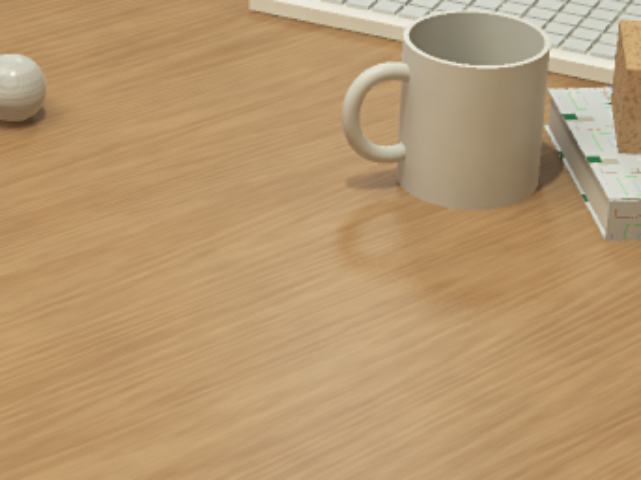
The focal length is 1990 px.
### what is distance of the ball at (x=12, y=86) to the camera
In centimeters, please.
~116.6 cm.

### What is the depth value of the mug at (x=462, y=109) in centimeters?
~108.0 cm.

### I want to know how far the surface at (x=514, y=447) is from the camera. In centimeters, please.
~90.4 cm.

